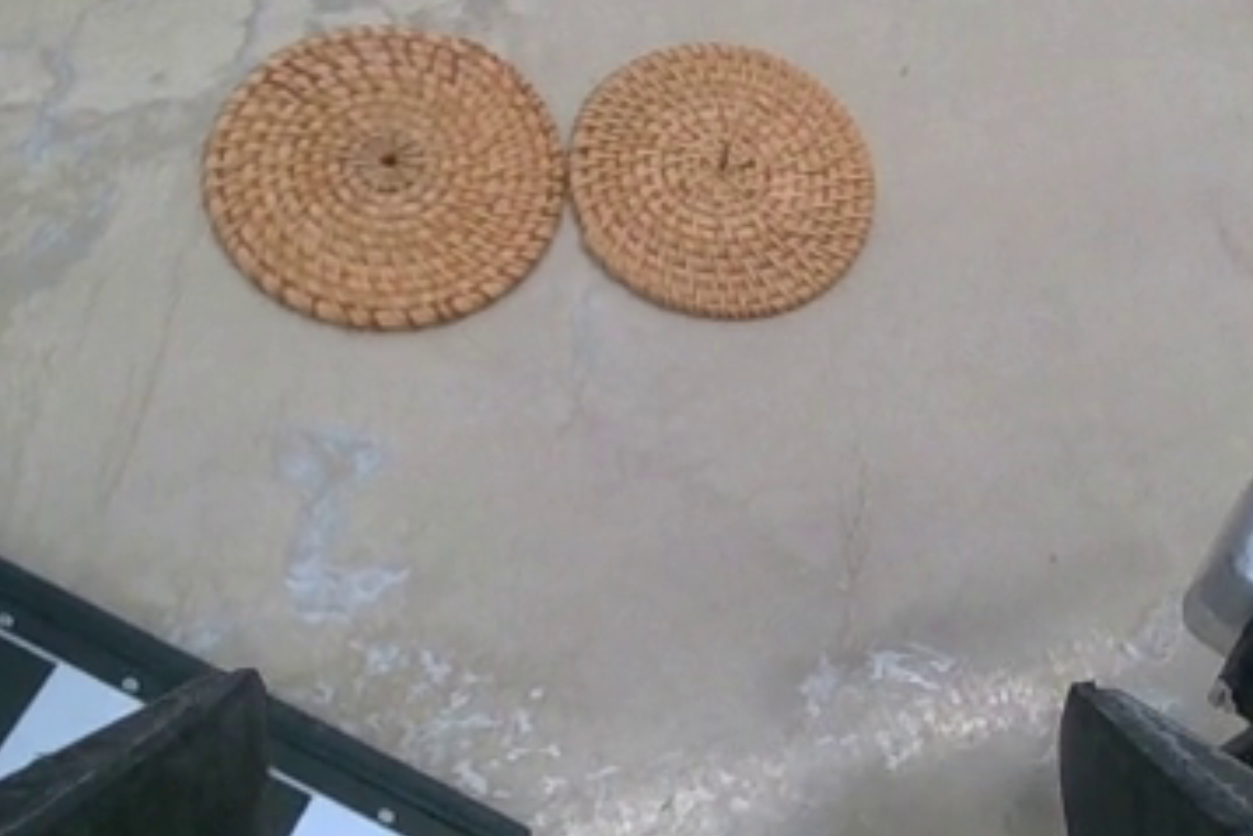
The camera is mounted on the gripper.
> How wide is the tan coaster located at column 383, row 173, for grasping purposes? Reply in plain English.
Best guess: 10.5 cm.
